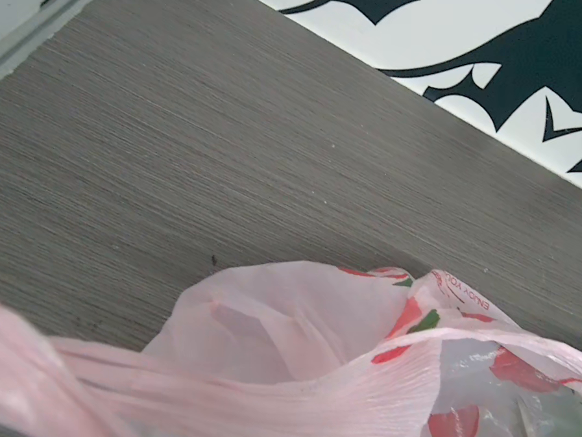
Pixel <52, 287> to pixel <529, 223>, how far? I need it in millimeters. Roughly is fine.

504 millimeters

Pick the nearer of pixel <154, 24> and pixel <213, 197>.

pixel <213, 197>

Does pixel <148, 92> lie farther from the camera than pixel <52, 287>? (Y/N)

Y

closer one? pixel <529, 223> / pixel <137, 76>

pixel <137, 76>

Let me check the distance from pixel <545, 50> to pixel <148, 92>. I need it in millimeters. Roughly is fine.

469 millimeters

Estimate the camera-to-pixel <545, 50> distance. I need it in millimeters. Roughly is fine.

537 millimeters

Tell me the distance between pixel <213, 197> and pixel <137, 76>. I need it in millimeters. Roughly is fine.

142 millimeters

